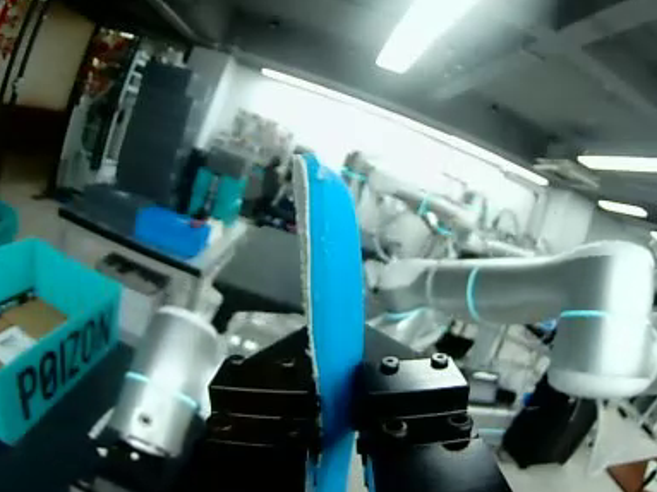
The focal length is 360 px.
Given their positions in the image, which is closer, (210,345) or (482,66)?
(210,345)

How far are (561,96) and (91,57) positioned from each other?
5571 millimetres

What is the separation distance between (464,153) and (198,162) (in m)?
3.992

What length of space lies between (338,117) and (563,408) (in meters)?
4.259

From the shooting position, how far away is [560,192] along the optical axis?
4822mm

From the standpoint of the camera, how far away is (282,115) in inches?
182.77

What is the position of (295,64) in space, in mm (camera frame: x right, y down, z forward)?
(-453, -2424, 4427)

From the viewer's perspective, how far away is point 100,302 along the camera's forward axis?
60.2 cm

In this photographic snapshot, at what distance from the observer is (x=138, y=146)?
66.28 inches

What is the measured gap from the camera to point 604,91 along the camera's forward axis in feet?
8.293

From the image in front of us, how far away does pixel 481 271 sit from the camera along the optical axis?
0.499 m

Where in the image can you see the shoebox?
(11, 343)

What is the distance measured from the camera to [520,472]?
160.8 centimetres

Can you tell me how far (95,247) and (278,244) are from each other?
1.113m

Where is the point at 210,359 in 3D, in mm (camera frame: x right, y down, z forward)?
(-155, 153, 448)

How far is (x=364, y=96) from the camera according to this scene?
14.801 ft

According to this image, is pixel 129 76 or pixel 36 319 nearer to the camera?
pixel 36 319

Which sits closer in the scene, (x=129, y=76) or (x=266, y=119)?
(x=129, y=76)
